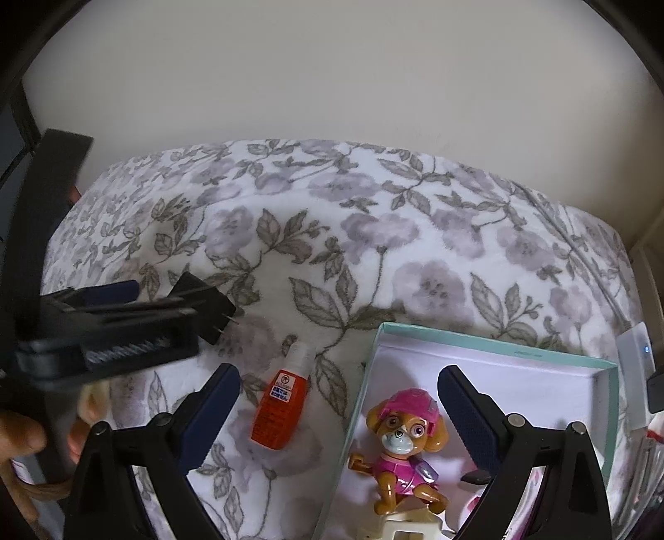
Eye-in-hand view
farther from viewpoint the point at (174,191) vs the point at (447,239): The point at (174,191)
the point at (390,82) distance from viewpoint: 9.4in
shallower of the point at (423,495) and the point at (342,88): The point at (423,495)
